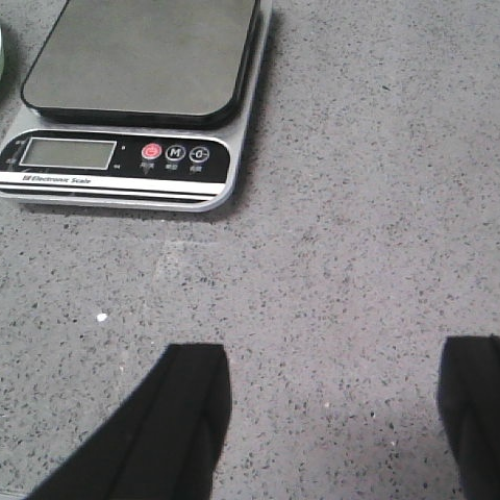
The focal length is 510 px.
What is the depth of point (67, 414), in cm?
25.4
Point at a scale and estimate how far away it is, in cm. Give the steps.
Pixel: (136, 94)
Edges: (21, 94), (251, 107)
Apparent span = √((251 - 21)² + (107 - 94)²) = 230 px
Real span ≈ 14.1 cm
Distance = focal length · real span / apparent span = 510 · 14.1 / 230 = 31.3 cm
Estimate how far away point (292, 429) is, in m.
0.248
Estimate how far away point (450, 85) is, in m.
0.366
